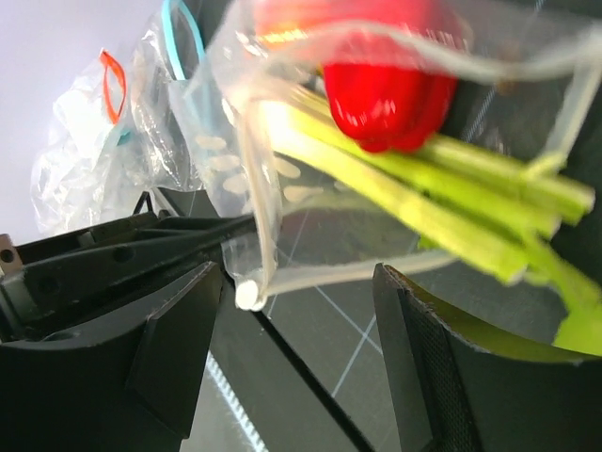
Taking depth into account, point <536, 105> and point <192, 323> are 20.1 cm apart.
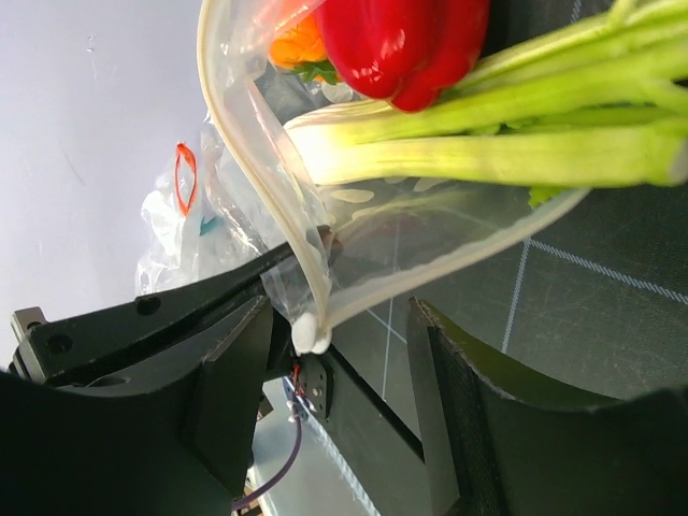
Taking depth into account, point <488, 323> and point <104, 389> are 20.6 cm apart.
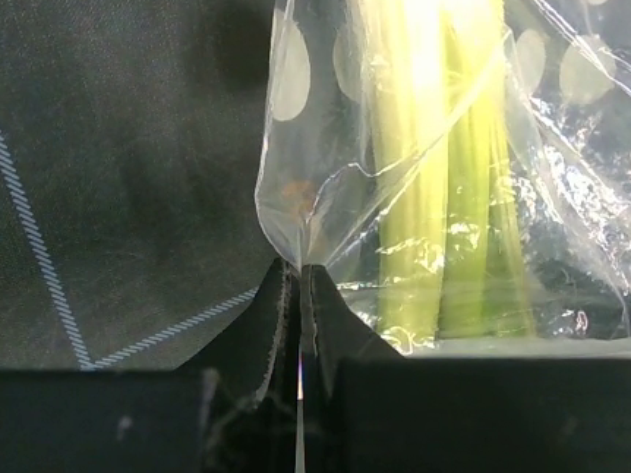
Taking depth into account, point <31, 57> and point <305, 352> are 10.0 cm apart.
